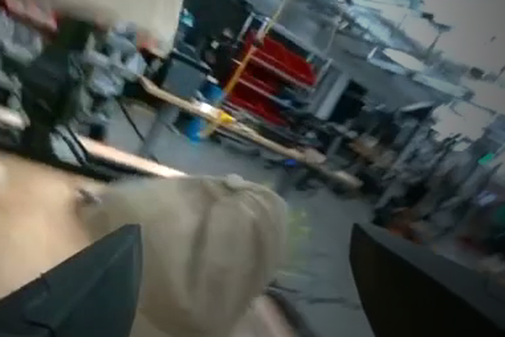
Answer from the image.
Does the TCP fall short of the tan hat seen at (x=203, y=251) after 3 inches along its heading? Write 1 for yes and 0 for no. 1
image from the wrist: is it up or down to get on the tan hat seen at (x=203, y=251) down
